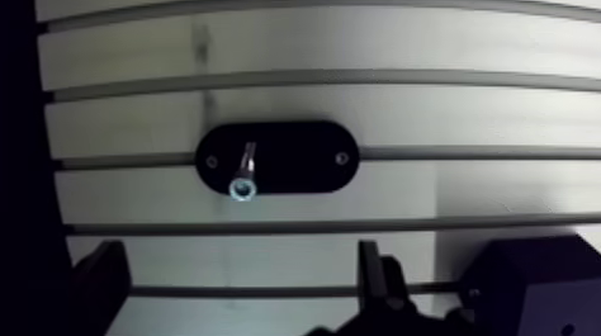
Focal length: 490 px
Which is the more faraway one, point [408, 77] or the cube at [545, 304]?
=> point [408, 77]
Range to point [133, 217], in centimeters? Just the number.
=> 33.0
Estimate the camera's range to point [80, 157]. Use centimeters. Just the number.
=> 32.6
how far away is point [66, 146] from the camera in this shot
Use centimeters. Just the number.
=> 31.9
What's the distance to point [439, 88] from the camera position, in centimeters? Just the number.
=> 30.0
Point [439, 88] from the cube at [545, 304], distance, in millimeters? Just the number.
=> 152
